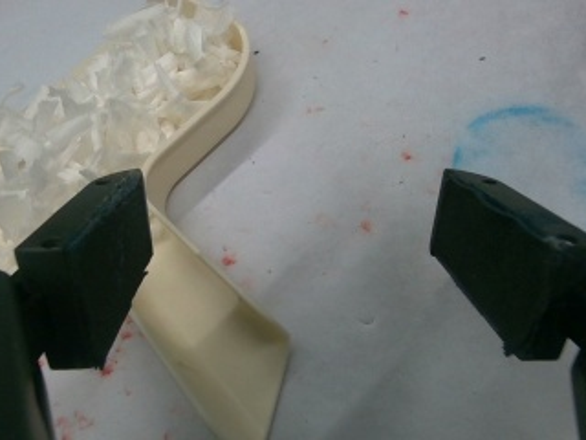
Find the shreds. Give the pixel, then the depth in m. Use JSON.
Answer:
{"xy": [94, 118], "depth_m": 0.135}

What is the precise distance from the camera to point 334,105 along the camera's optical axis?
15.1 centimetres

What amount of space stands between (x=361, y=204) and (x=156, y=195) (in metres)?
0.070

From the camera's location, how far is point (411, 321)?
0.364 feet

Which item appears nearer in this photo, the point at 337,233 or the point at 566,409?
the point at 566,409

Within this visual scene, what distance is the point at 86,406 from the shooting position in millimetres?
116

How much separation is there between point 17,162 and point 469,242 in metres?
0.136

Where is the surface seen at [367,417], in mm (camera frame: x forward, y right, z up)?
(102, 19, -50)

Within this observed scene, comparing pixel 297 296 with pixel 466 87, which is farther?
pixel 466 87

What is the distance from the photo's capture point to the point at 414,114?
0.142 meters

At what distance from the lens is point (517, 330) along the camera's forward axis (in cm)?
7.9

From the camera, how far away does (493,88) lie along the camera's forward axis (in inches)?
5.53

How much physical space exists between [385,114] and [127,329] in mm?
115

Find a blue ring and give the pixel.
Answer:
(539, 160)

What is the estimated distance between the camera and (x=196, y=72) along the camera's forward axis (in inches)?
5.65

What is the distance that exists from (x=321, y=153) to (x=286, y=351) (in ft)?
0.225

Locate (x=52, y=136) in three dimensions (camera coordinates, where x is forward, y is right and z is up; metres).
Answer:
(0.129, -0.082, 0.028)

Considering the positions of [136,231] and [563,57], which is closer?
[136,231]

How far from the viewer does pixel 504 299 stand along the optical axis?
0.267 ft
